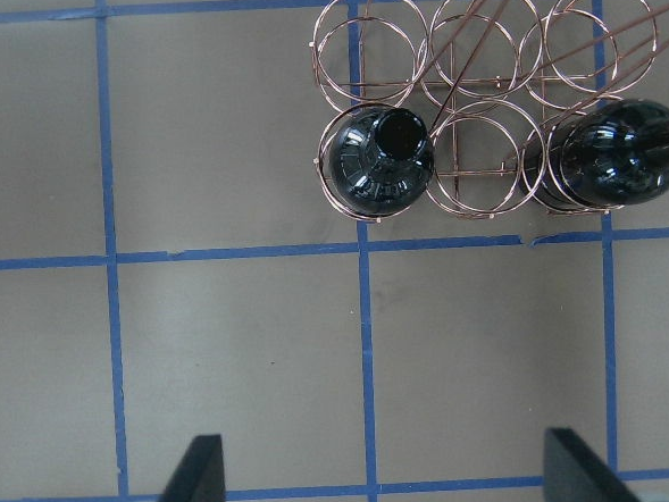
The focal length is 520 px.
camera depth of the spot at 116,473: 0.524 metres
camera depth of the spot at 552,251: 0.508 metres
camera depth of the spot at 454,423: 0.517 metres
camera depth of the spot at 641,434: 0.514 metres
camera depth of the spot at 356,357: 0.516 metres
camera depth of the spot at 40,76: 0.510 metres
